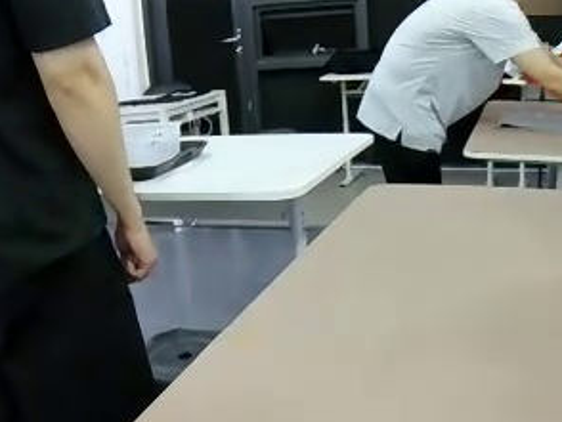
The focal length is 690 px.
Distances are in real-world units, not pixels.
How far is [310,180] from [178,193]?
240 millimetres

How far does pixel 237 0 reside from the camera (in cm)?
527.7

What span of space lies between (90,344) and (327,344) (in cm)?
57.0

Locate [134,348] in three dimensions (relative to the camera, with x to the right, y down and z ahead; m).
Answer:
(-0.245, 0.222, 1.116)

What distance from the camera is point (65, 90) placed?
903 mm

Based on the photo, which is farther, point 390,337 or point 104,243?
point 104,243

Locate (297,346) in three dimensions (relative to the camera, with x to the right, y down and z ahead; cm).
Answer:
(1.4, 12.0, 60.6)

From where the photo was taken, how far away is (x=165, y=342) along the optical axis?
1675mm

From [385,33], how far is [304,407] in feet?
15.41

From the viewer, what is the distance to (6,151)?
0.95m

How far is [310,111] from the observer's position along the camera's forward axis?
522.3cm

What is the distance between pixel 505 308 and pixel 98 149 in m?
0.59

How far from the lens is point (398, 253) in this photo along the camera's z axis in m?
0.82

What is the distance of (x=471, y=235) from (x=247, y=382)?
433mm

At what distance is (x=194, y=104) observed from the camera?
13.469ft

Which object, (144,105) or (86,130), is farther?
(144,105)

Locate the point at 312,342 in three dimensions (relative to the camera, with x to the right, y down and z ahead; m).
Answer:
(0.027, 0.117, 0.609)

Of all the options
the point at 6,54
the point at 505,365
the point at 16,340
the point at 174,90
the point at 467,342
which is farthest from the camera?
the point at 174,90

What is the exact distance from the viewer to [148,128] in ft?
4.99

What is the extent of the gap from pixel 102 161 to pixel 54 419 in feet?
1.42

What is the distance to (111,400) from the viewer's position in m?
1.08

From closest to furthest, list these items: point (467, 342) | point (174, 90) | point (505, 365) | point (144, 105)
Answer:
point (505, 365), point (467, 342), point (144, 105), point (174, 90)

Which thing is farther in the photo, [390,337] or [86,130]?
[86,130]
